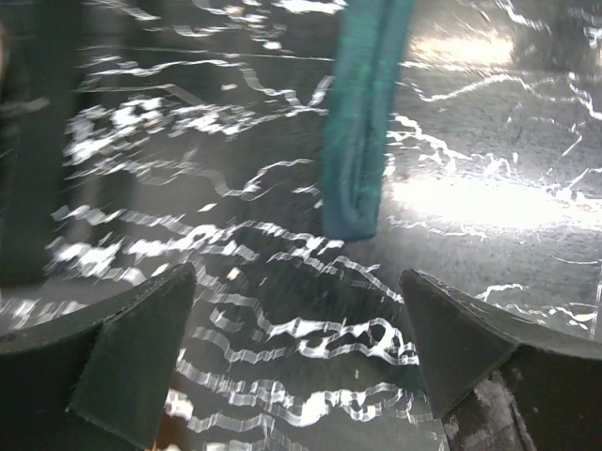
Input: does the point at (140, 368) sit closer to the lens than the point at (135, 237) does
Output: Yes.
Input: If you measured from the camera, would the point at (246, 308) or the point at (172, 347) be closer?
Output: point at (172, 347)
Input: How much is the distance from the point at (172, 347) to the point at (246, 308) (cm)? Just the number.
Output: 17.3
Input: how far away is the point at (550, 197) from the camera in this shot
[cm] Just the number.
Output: 24.9
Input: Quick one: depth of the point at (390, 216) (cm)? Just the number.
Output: 27.3
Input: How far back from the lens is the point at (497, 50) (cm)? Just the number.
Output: 26.0
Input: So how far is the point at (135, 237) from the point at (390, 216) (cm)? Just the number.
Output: 21.7
